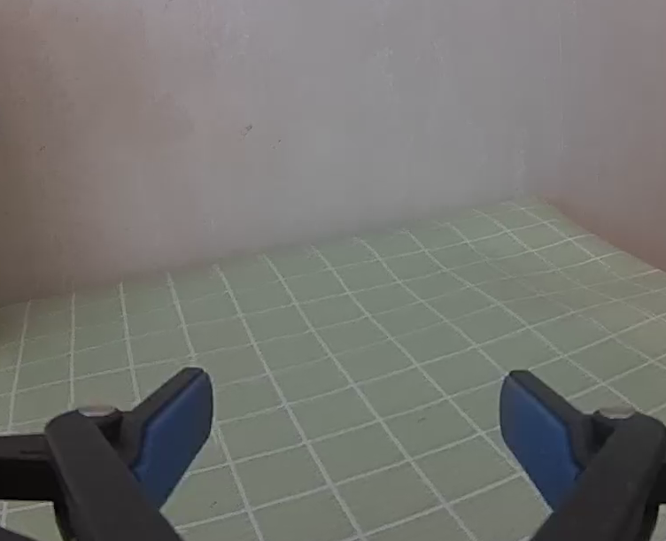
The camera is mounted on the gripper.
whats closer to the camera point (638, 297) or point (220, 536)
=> point (220, 536)
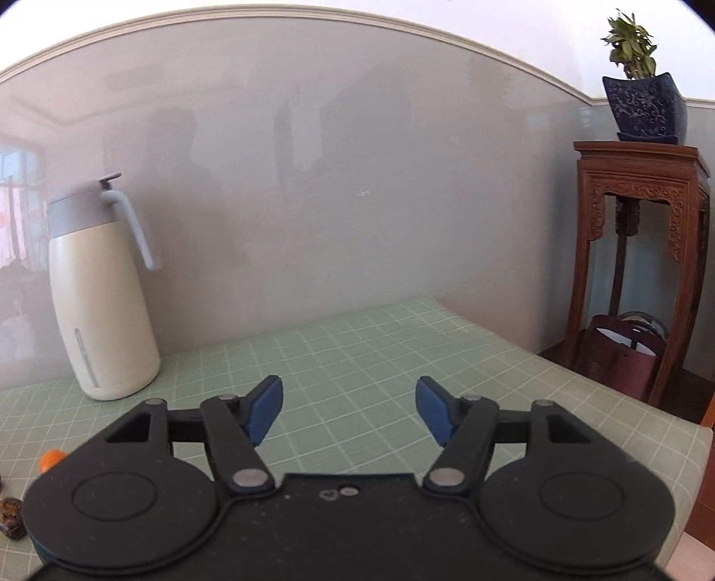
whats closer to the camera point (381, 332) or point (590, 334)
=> point (381, 332)
